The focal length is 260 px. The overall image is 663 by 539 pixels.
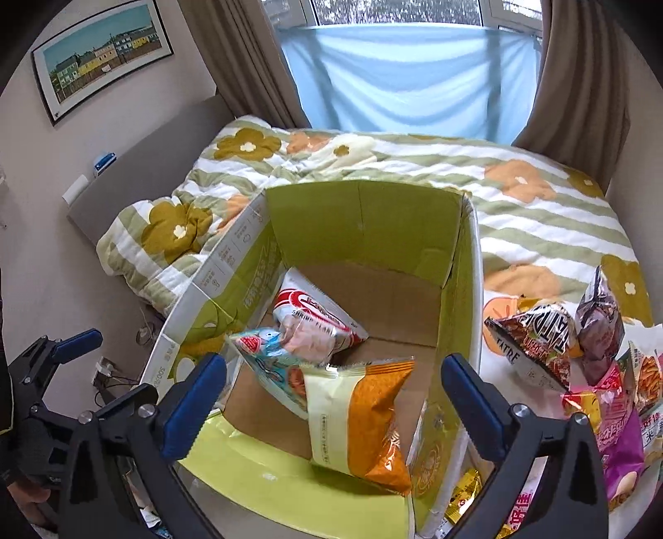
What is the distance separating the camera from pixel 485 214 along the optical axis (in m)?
0.58

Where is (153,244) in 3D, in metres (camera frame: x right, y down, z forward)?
(-0.558, -0.122, 0.651)

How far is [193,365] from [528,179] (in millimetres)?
1018

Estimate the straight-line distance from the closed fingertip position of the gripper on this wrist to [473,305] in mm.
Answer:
97

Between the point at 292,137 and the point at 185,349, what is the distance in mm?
1087

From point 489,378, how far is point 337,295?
7.94 inches

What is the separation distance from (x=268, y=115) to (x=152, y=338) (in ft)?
4.02

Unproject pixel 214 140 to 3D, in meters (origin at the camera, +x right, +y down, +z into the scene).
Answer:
(-0.547, -0.666, 0.969)

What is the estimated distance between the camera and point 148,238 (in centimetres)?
64.6

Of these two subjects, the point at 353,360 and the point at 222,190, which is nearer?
the point at 353,360

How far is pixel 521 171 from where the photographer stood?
0.65 metres

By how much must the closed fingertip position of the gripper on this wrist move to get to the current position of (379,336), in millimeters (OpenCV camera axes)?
(51, 21, 139)

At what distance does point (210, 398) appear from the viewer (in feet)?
0.30

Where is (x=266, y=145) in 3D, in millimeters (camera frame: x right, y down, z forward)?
(-281, -595, 964)

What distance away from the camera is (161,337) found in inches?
7.64

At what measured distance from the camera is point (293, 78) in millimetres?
1015

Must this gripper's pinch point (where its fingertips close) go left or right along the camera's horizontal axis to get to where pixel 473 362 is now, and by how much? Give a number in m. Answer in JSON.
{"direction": "right", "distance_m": 0.082}

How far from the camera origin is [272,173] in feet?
2.92

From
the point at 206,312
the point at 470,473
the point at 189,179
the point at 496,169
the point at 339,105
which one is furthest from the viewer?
the point at 339,105

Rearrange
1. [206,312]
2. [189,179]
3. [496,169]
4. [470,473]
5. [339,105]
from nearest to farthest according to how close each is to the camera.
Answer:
1. [470,473]
2. [206,312]
3. [496,169]
4. [189,179]
5. [339,105]

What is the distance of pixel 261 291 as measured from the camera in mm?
317

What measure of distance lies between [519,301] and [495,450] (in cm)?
26.3

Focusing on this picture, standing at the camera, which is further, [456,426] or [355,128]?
[355,128]

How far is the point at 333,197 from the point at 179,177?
1.01 metres

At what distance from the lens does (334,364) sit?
0.26 m

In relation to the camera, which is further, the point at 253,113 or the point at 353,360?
the point at 253,113

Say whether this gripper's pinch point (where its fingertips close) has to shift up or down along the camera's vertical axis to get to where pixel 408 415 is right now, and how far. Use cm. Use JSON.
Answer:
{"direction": "down", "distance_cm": 8.9}
